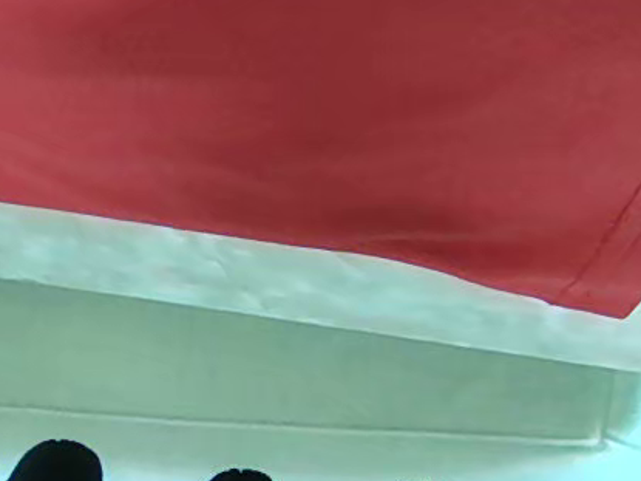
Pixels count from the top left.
**Estimate depth: the surface at 515,322.
[1] 31.5 cm [2] 109.9 cm [3] 58.8 cm [4] 205.4 cm**
1

**Give the 3D distance separating the surface at 172,17 and the surface at 512,122.
[1] 8.2 cm [2] 14.4 cm**
1

**If you measured from the camera, how much farther would the surface at 479,359 be than the surface at 16,10?
[1] 14.5 cm [2] 7.0 cm [3] 29.8 cm [4] 61.2 cm**
1

